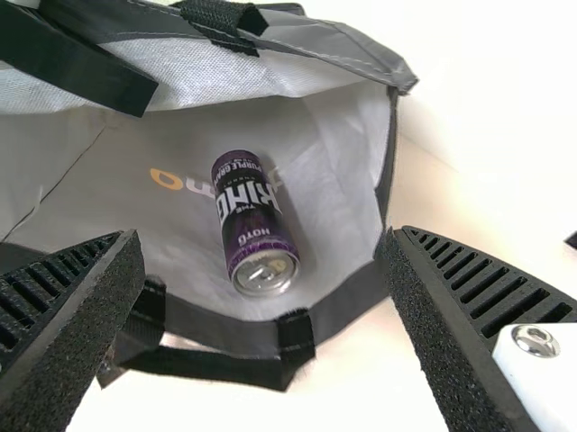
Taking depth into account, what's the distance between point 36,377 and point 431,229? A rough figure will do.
0.38 m.
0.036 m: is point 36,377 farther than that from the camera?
Yes.
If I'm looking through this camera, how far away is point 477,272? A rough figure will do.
0.09 m.
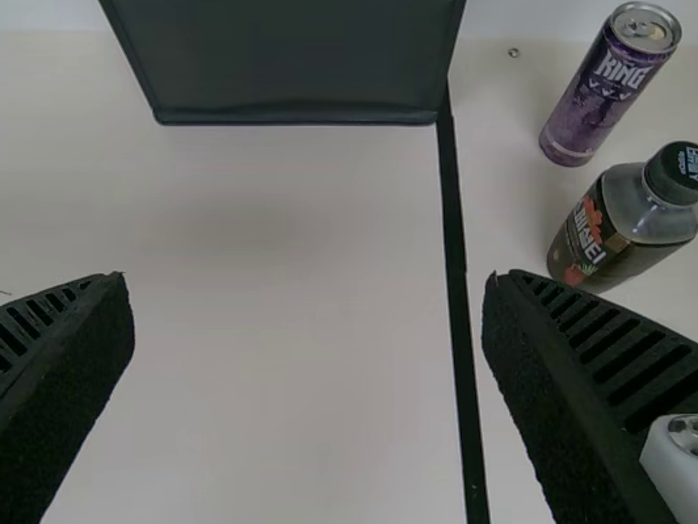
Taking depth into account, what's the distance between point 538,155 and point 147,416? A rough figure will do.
0.44 m.
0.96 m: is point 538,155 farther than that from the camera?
No.
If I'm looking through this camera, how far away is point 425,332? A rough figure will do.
0.45 m.
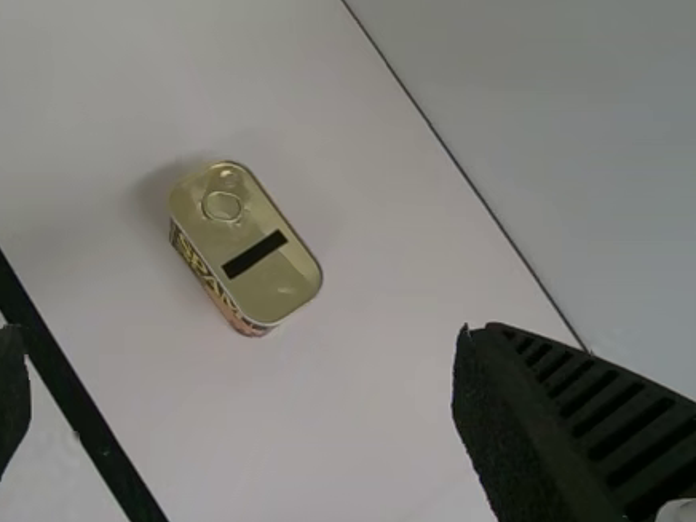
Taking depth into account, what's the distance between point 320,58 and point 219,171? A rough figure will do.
0.15 m.
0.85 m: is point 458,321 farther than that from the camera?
No.
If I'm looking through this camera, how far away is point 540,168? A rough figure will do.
0.43 m.
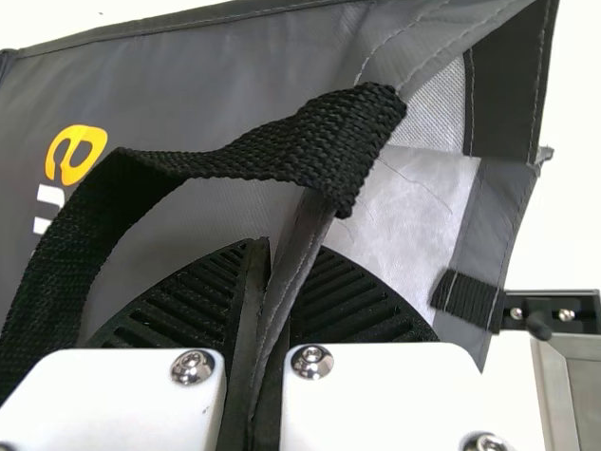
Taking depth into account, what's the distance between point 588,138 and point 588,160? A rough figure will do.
0.03 m.
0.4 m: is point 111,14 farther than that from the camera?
Yes.
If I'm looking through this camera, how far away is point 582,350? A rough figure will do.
0.47 m.
